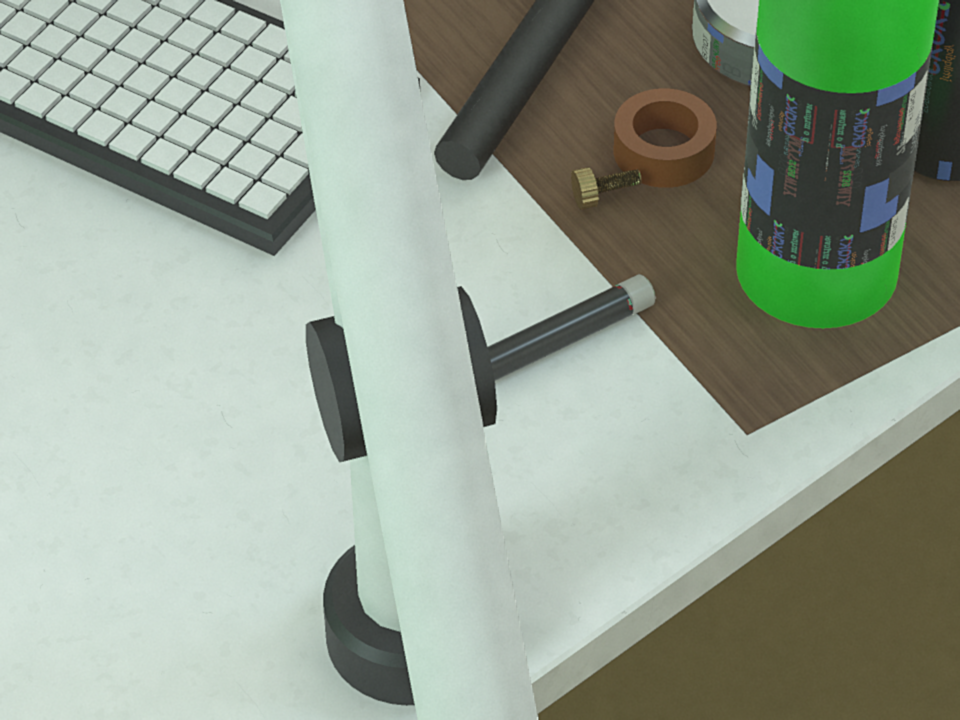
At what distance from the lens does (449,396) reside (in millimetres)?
1020

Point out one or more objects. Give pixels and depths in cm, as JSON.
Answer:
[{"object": "bolt", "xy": [594, 186], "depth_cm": 139.2}]

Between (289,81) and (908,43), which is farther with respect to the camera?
(289,81)

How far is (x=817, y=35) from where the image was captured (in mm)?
1221

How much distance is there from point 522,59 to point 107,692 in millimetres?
399

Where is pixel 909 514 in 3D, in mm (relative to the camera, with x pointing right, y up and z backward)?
(306, -110, -2082)

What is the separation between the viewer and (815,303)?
1341 millimetres

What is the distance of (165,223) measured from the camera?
1401 mm

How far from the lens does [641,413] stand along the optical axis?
1.321m

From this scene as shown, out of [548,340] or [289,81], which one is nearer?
[548,340]

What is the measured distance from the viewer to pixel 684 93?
142.9cm

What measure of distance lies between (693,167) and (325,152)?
16.51 inches

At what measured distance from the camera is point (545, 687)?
123.8 cm

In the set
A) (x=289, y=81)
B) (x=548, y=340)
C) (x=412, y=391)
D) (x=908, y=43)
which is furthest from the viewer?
(x=289, y=81)

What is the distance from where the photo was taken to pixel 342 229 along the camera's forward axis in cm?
102.0

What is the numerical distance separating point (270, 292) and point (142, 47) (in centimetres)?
16.7

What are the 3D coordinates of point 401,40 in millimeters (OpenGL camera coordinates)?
(-27, 112, -1022)
